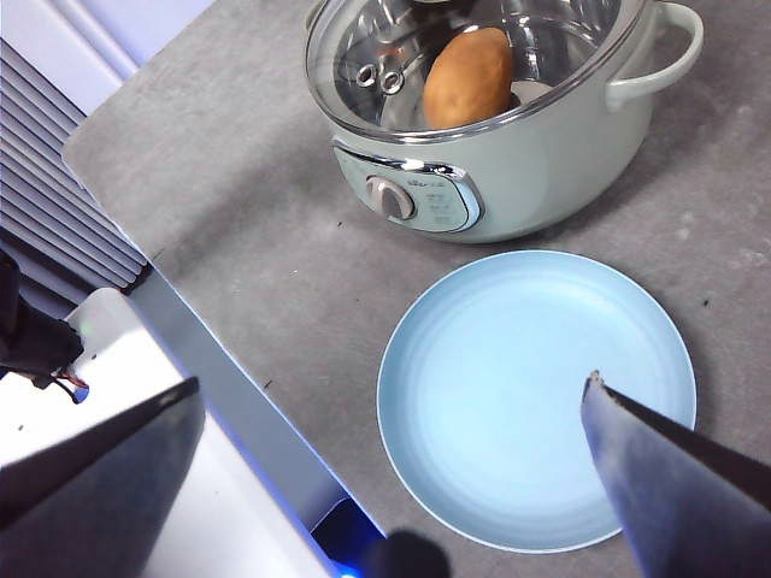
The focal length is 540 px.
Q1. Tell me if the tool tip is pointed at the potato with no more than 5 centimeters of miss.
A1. nope

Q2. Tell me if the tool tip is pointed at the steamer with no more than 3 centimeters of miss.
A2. nope

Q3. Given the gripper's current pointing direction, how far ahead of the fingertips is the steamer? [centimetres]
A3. 21.7 centimeters

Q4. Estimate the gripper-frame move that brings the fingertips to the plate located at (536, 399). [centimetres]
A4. 9.5 centimeters to the right, 12.9 centimeters down, 19.6 centimeters forward

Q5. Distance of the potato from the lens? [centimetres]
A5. 38.6 centimeters

